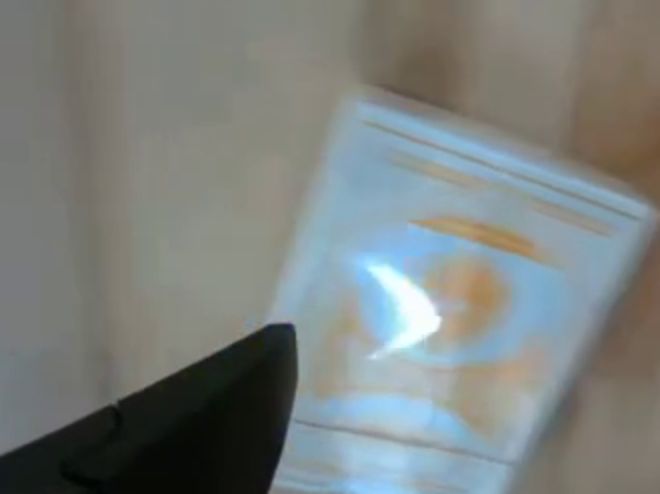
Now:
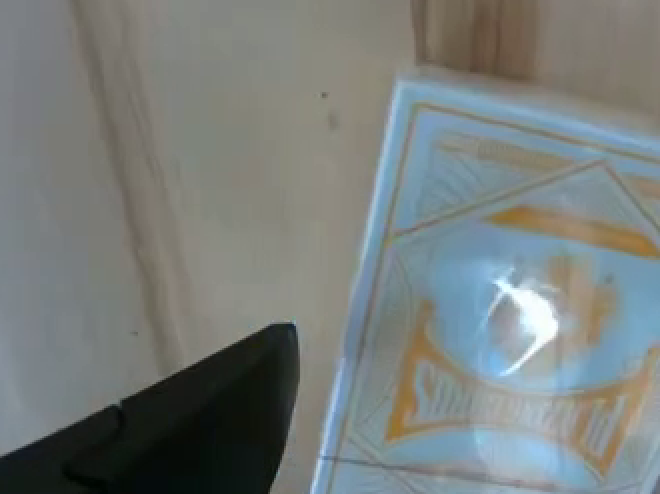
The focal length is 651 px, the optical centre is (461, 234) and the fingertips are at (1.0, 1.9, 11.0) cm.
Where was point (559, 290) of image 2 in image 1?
[461, 282]
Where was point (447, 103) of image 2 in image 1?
[386, 123]
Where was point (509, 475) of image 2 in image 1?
[402, 433]
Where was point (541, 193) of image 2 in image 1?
[454, 202]
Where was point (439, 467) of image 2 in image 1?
[344, 424]
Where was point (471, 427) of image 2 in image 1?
[375, 392]
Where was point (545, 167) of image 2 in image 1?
[459, 182]
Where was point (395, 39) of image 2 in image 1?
[347, 62]
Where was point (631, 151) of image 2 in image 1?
[529, 176]
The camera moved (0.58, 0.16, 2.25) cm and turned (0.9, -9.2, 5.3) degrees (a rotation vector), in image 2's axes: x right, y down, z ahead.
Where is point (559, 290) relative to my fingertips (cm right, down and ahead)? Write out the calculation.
Same point in image 1: (461, 282)
Lens distortion: small
With the camera's turn undone = (461, 282) rotated by (-0.9, 9.2, -5.3) degrees = (571, 288)
Disparity in x = 571 - 559 = 12 px
Pixels from centre = 571 - 461 = 110 px
Depth = (focal length × move right - pixels from centre × move ahead) / disparity = (651 × 0.58 - 110 × 2.25) / 12 = (377.58 - 247.5) / 12 = 130.08 / 12 = 10.8 cm
Right of the camera = (x - centre x) × depth / focal length = (559 - 461) × 10.8 / 651 = 1.6 cm
Down from the camera = (y - centre y) × depth / focal length = (290 - 234) × 10.8 / 651 = 0.9 cm
From the fingertips = (right, down, depth) - fingertips = (1.6, 0.9, 10.8) - (1.0, 1.9, 11.0) = (0.6, -1.0, -0.2) cm
Would closing now pinch that exact spot? yes
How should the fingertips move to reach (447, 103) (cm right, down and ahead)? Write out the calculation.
Same point in image 1: (386, 123)
Lens distortion: small
With the camera's turn undone = (386, 123) rotated by (-0.9, 9.2, -5.3) degrees = (481, 137)
Disparity in x = 481 - 447 = 34 px
Pixels from centre = 481 - 461 = 20 px
Depth = (focal length × move right - pixels from centre × move ahead) / disparity = (651 × 0.58 - 20 × 2.25) / 34 = (377.58 - 45) / 34 = 332.58 / 34 = 9.8 cm
Right of the camera = (x - centre x) × depth / focal length = (447 - 461) × 9.8 / 651 = -0.2 cm
Down from the camera = (y - centre y) × depth / focal length = (103 - 234) × 9.8 / 651 = -2.0 cm
From the fingertips = (right, down, depth) - fingertips = (-0.2, -2.0, 9.8) - (1.0, 1.9, 11.0) = (-1.2, -3.9, -1.2) cm
Would closing now pinch that exact spot? no
